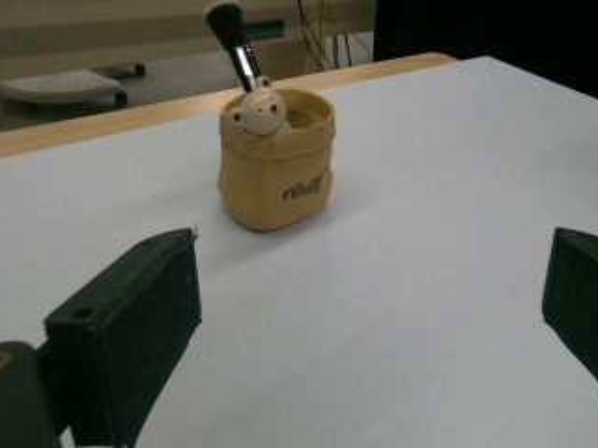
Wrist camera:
Estimate the camera's range to the spot at pixel <199, 118>.
A. 431 mm
B. 650 mm
Answer: A. 431 mm
Guess how far the spot at pixel <335, 56> is from the lens.
A. 3909 mm
B. 1888 mm
C. 8093 mm
D. 912 mm
Answer: B. 1888 mm
Could you tell me how far apart the spot at pixel <271, 394> and the spot at pixel <90, 236> really are?
A. 80 mm
B. 175 mm
Answer: B. 175 mm
The pot at pixel <277, 172> closer than 340 mm to the lens?
A. Yes
B. No
Answer: A. Yes
How far away from the viewer does the spot at pixel <468, 152> sit?
A. 653 mm
B. 1760 mm
C. 1072 mm
D. 398 mm
Answer: D. 398 mm
